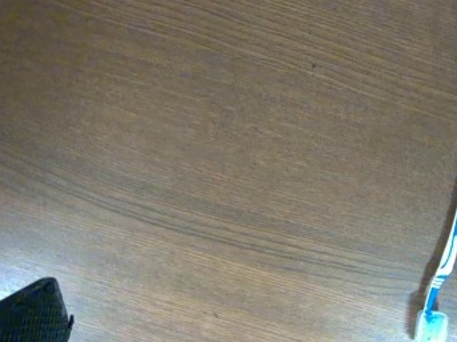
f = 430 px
In which direction and by how much should the end effector translate sideways to align with the blue-and-white toothbrush?
Answer: Right 14.0 centimetres.
which way in the cam pic up or down so the jaws face the blue-and-white toothbrush
Answer: Down.
How far should I advance the hand so its fingertips are level with the blue-and-white toothbrush?
Answer: About 20.5 centimetres.
